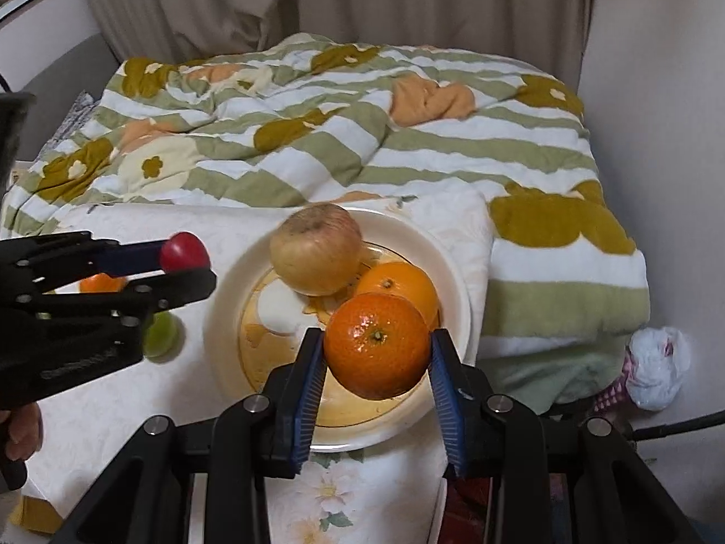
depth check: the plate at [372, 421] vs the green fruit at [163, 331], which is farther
The green fruit
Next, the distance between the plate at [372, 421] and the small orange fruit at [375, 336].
0.139m
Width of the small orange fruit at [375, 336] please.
0.034m
